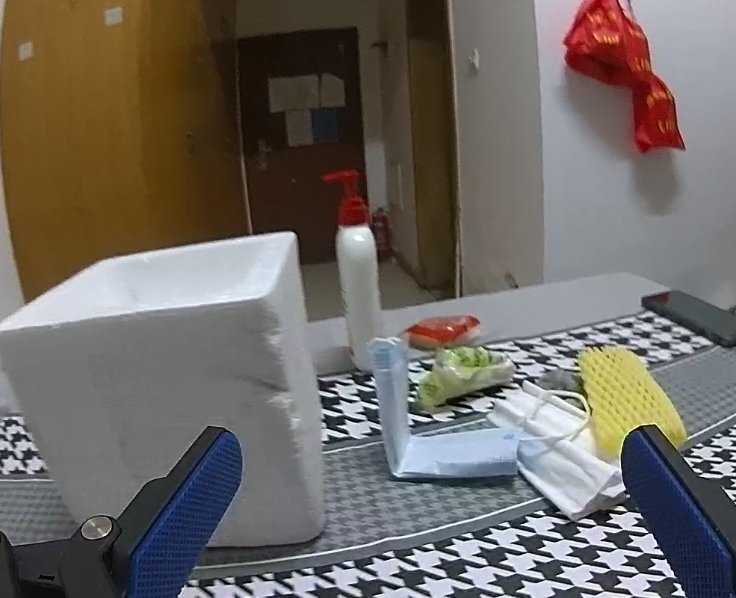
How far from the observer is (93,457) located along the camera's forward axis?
0.240m

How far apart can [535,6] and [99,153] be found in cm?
149.2

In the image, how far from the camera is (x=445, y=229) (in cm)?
300.5

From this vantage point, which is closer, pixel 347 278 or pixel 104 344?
pixel 104 344

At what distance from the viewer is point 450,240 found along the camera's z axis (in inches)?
119.06

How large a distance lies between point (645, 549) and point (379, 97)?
13.112 feet

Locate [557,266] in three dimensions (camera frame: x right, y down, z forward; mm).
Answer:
(655, -113, 1499)

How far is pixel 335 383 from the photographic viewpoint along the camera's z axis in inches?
18.16

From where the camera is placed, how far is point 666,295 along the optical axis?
1.779 ft

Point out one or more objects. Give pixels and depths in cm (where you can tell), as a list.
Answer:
- yellow foam net [633, 395]
- blue mask pack [442, 442]: 33.2 cm
- white foam box [164, 395]: 22.8 cm

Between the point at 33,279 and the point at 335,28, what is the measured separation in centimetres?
323.3

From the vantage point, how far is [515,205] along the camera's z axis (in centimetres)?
163.8

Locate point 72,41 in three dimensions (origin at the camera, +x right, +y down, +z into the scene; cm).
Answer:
(-102.1, -83.1, 111.7)

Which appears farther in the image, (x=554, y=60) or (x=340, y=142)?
(x=340, y=142)

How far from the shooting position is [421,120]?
2792mm

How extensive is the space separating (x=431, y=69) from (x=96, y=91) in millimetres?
2107

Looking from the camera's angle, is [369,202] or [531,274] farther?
[369,202]

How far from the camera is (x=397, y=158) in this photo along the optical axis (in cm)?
339.1
